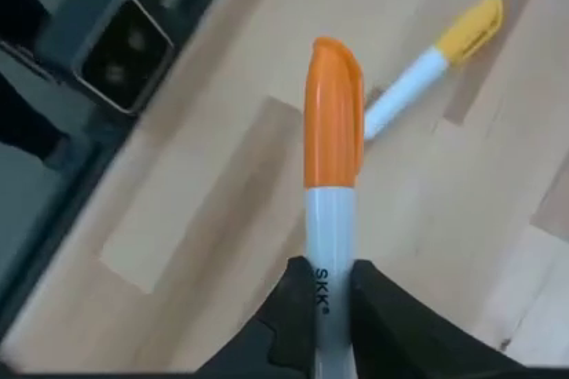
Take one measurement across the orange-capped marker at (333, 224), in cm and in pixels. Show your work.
Real span ≈ 1.1 cm
Endpoints: (306, 224), (353, 224)
Span in the image = 353 - 306 = 47 px
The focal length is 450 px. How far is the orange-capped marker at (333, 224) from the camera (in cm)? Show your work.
Distance = focal length × real span / span in the image = 450 × 1.1 / 47 = 10.5 cm
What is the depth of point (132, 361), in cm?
20.4
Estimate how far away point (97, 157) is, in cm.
22.8
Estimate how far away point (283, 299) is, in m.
0.083
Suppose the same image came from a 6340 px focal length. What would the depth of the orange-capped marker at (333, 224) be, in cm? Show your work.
Distance = focal length × real span / span in the image = 6340 × 1.1 / 47 = 148.4 cm
